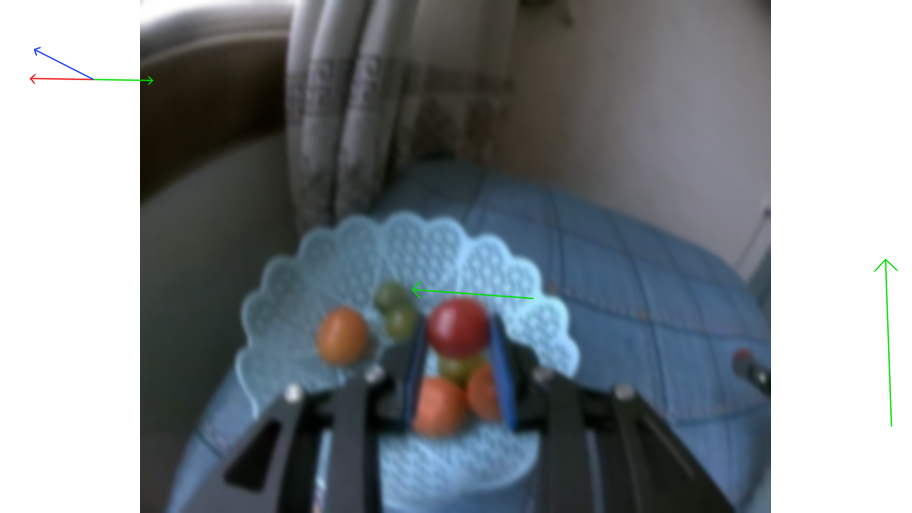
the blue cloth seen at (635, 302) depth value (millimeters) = 278
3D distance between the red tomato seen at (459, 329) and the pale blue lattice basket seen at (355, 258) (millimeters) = 147
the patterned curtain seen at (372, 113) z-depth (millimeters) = 209
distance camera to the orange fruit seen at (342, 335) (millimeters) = 161
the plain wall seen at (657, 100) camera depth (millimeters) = 736
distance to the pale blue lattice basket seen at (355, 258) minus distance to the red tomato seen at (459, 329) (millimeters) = 115
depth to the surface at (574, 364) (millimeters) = 143
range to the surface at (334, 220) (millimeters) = 260
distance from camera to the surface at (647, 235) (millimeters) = 426
